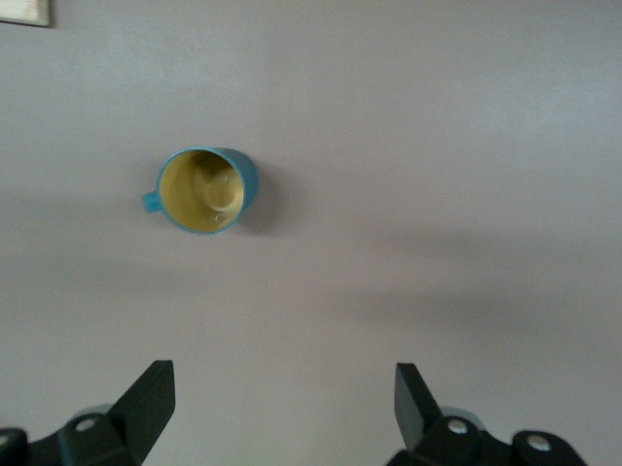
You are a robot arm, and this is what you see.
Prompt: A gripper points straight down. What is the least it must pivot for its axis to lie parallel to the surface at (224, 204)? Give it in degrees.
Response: 85 degrees

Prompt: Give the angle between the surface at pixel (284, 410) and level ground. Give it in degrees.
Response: 0 degrees

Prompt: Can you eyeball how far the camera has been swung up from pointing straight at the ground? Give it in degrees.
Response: 14 degrees

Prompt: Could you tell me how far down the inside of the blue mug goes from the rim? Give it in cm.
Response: 9.2 cm

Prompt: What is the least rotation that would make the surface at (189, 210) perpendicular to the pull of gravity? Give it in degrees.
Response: 89 degrees

